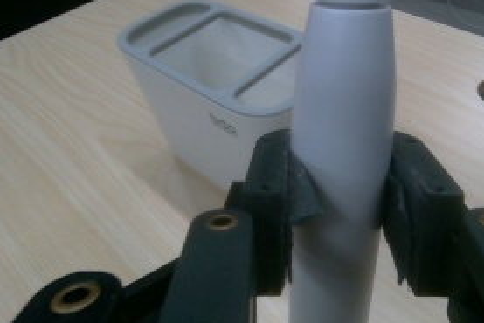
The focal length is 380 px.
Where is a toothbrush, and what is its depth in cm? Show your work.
Pixel: (343, 135)
Edges: (290, 132), (392, 136)
Apparent size = √((392 - 290)² + (136 - 132)²) = 102 px
True size ≈ 2.3 cm
Distance from the camera = focal length · true size / apparent size = 380 · 2.3 / 102 = 8.6 cm
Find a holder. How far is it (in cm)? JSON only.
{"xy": [208, 96], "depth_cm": 20.3}
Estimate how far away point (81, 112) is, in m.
0.379
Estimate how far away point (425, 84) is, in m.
0.376
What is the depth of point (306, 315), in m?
0.104
